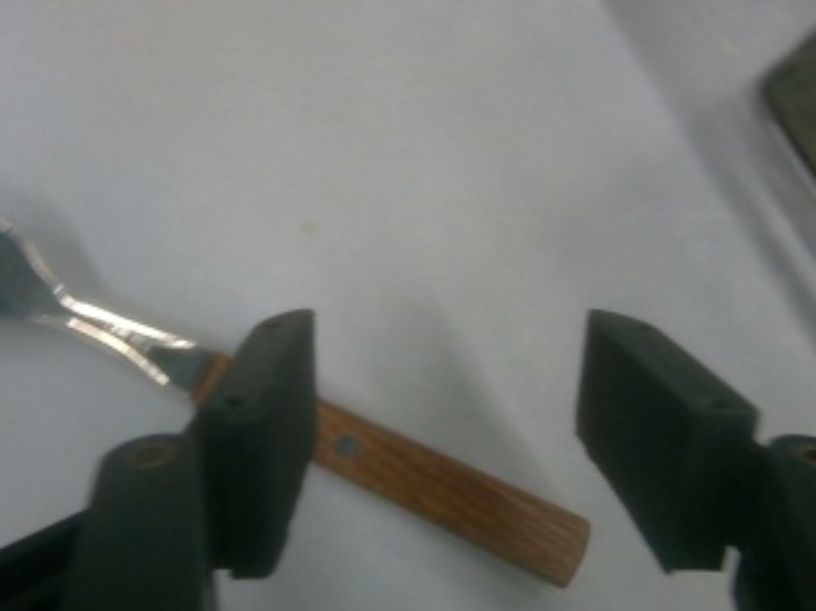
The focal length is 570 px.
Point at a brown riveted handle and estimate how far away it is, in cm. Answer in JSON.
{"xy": [521, 526], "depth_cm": 13.3}
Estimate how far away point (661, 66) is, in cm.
16.3
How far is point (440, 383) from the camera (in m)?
0.147
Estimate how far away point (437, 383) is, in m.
0.147
